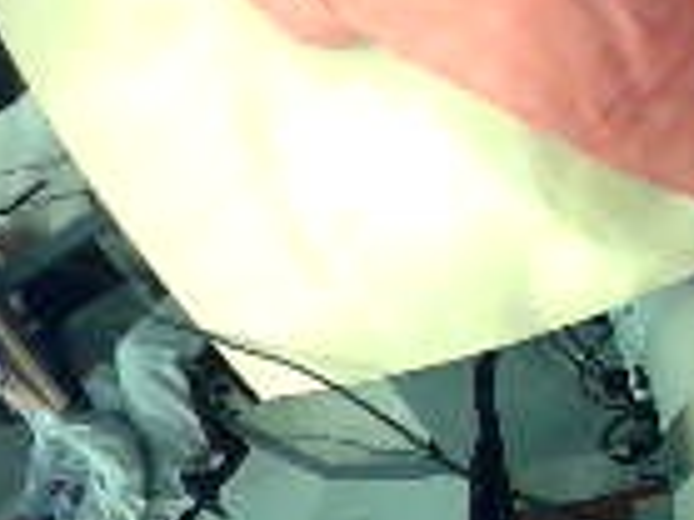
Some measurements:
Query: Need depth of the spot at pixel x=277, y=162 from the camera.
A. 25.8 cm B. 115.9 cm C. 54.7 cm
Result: A. 25.8 cm
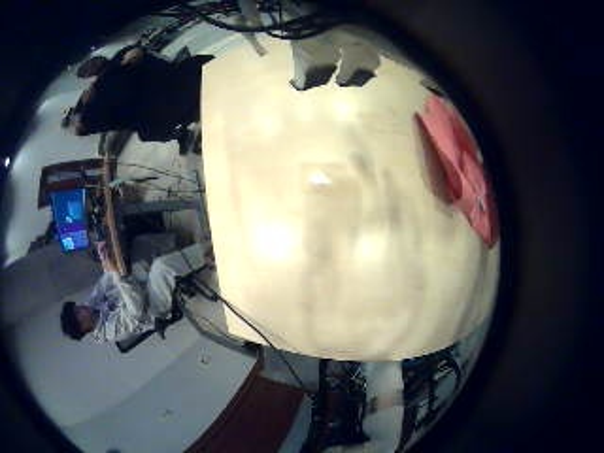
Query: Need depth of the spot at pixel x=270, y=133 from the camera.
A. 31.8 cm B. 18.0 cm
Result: B. 18.0 cm
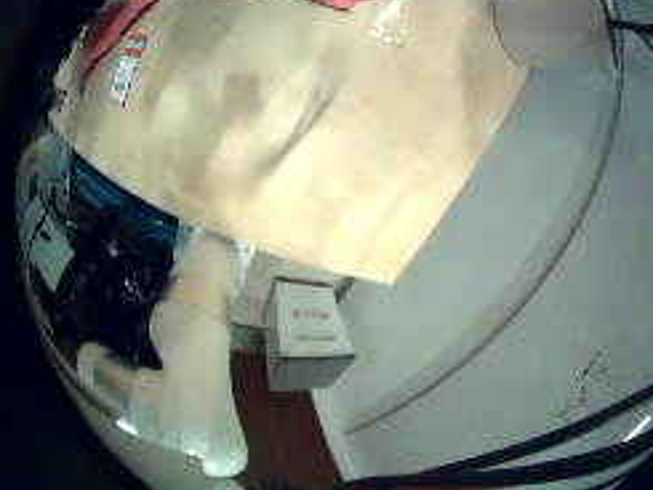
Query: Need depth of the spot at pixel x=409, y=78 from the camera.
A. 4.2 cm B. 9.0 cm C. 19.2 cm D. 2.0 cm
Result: C. 19.2 cm
